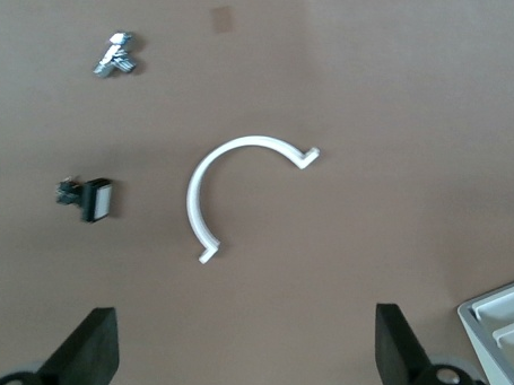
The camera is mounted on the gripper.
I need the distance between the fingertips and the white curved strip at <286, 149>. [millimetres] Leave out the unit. 366
